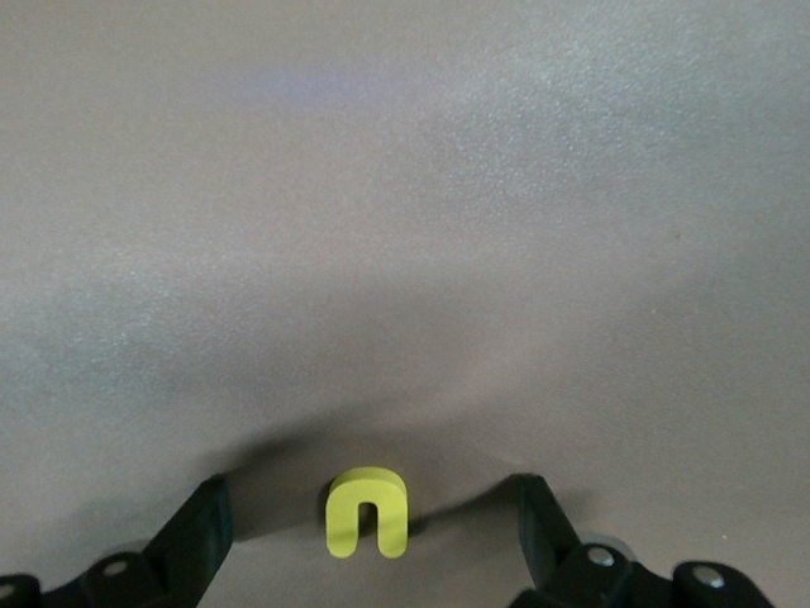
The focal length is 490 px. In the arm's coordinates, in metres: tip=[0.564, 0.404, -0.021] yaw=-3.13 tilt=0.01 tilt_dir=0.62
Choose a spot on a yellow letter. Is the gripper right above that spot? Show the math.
Yellow letter: pixel (367, 490)
Where the gripper would land: (375, 484)
Gap right in the image ~ -0.001 m
Gap up in the image ~ 0.011 m
Image right, in the arm's axes = (cos(yaw), sin(yaw)) = (cos(-3.13), sin(-3.13)) = (-1.000, -0.012)
Image up, in the arm's axes = (-sin(yaw), cos(yaw)) = (0.012, -1.000)
Move = gap right * image right + gap up * image up = -0.001 * (-1.000, -0.012) + 0.011 * (0.012, -1.000) = (0.001, -0.011) m
Goal = tip + move = (0.564, 0.404) + (0.001, -0.011) = (0.565, 0.393) m
Distance to move = sqrt(0.001**2 + (-0.011)**2) = 0.011 m
Lined up (within 0.02 m)? 0.011 < 0.02, so yes
